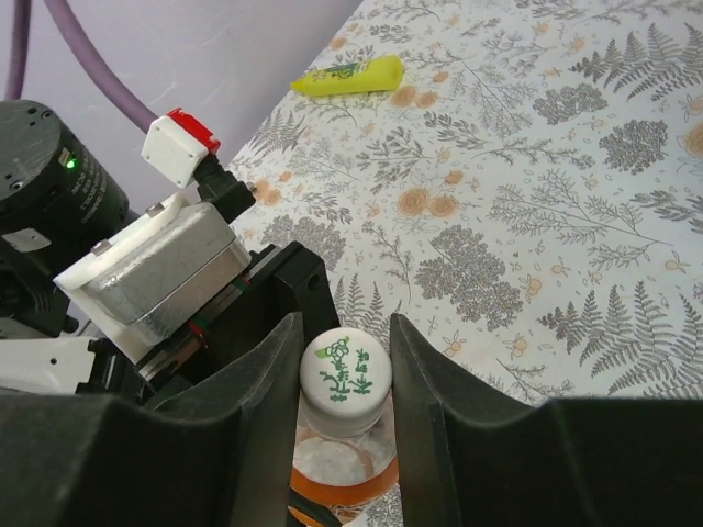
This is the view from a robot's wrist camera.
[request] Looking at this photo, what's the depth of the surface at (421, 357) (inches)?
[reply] 4.0 in
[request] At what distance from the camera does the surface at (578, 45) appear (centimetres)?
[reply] 49.4 cm
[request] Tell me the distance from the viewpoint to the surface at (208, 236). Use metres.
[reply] 0.132 m
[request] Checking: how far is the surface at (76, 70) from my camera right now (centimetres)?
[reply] 58.9 cm
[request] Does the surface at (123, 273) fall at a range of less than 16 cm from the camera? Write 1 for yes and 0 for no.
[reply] 1
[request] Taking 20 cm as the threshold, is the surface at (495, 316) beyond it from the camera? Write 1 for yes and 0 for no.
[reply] 1
